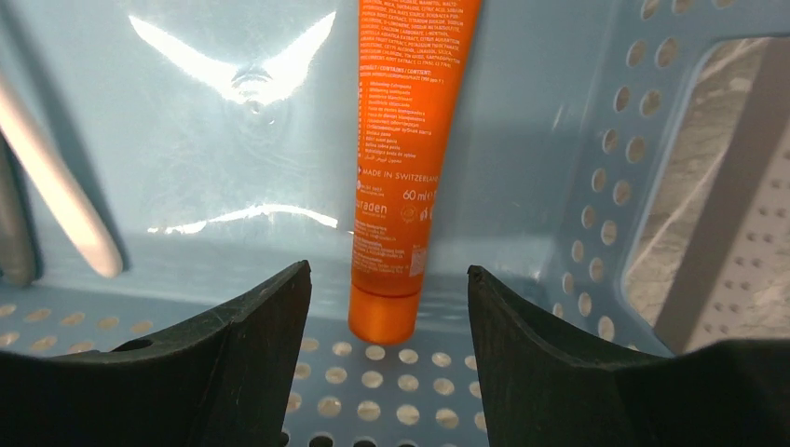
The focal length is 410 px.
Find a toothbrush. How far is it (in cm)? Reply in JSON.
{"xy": [39, 158], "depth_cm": 15.8}
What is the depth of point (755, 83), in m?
0.091
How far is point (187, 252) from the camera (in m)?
0.187
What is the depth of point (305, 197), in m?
0.177
